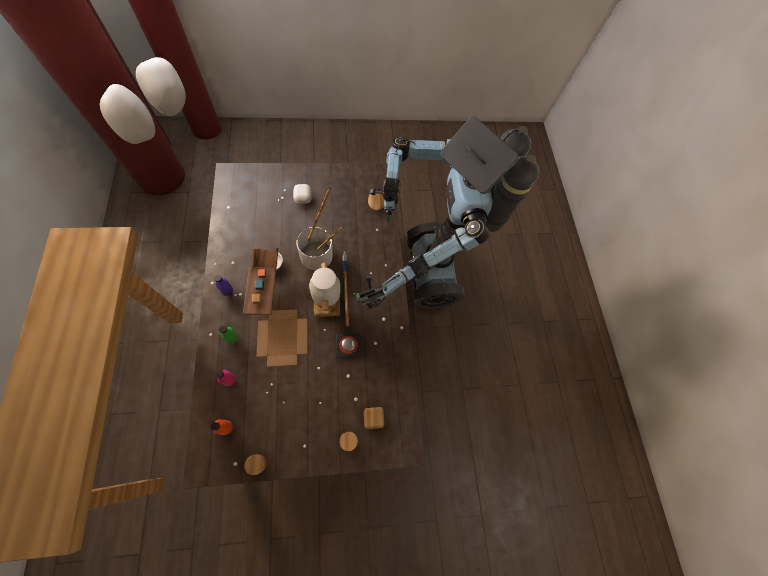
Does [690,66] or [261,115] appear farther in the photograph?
[261,115]

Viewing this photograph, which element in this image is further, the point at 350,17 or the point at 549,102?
the point at 549,102

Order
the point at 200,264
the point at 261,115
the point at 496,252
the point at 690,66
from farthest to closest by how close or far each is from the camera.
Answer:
the point at 261,115 > the point at 496,252 > the point at 200,264 > the point at 690,66

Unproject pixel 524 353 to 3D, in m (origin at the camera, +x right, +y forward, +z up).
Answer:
(1.017, 2.747, -0.474)

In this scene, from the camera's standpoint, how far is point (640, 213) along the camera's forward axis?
2531 mm

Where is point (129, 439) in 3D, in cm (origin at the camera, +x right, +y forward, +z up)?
(-154.1, 229.6, -91.7)

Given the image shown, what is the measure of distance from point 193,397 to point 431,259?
1.28 metres

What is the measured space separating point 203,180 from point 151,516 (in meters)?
2.33

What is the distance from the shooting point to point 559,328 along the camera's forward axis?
9.345 feet

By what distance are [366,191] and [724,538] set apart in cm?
274.2

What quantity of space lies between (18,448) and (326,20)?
284.2 centimetres

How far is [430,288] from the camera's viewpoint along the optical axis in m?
2.50

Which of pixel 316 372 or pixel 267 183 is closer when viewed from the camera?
pixel 316 372

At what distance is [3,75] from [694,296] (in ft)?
13.01

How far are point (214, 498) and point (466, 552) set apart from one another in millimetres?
1518

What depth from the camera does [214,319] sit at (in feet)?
6.13

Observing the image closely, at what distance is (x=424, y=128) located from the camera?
11.395 ft

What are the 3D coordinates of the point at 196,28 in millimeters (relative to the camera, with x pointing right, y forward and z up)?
(-1283, 2595, 1775)

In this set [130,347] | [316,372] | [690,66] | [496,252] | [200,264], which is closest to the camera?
[316,372]

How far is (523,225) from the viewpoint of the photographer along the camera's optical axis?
317.2 centimetres

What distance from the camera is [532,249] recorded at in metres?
3.09

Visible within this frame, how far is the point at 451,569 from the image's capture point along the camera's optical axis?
7.232 feet

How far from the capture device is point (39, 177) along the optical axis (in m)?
2.22
